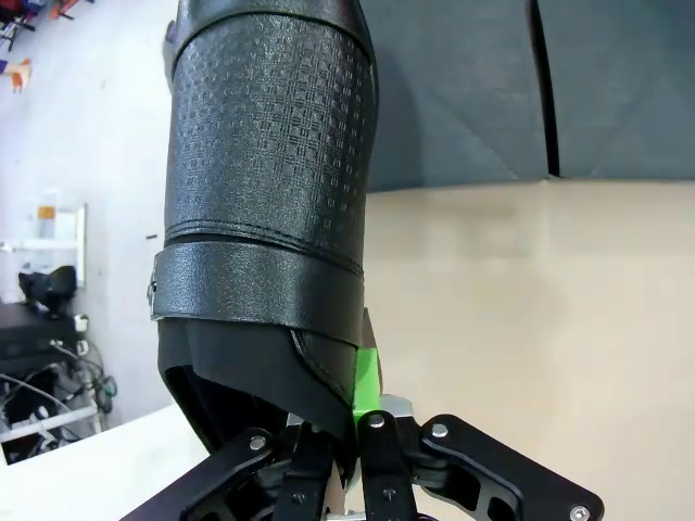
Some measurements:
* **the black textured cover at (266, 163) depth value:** 9.7cm
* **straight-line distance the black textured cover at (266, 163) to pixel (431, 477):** 9.5cm
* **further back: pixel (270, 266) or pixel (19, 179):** pixel (19, 179)
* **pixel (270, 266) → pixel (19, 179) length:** 376.6cm
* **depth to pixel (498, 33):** 27.1cm
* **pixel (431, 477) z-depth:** 9.6cm
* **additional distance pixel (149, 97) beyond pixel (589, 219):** 146.7cm
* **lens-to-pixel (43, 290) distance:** 201.8cm
